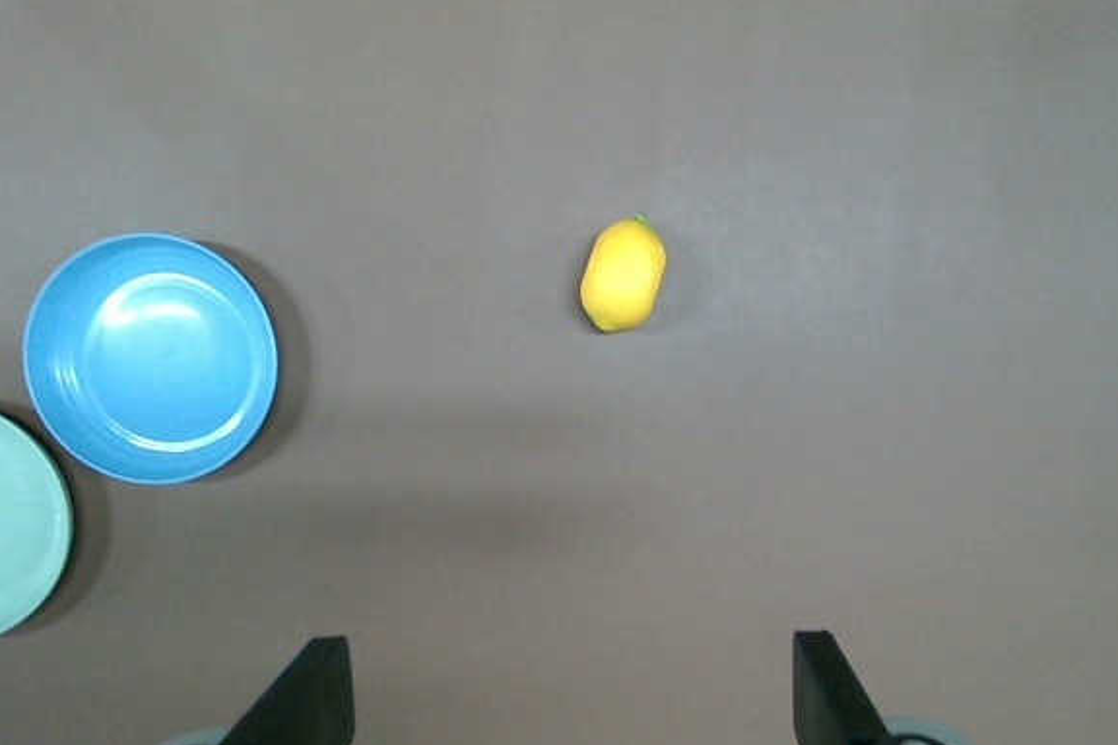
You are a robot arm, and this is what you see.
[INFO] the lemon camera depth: 0.542 m.
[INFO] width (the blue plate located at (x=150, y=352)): 0.191 m.
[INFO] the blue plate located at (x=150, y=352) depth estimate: 0.596 m.
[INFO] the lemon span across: 0.056 m.
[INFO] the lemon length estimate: 0.091 m.
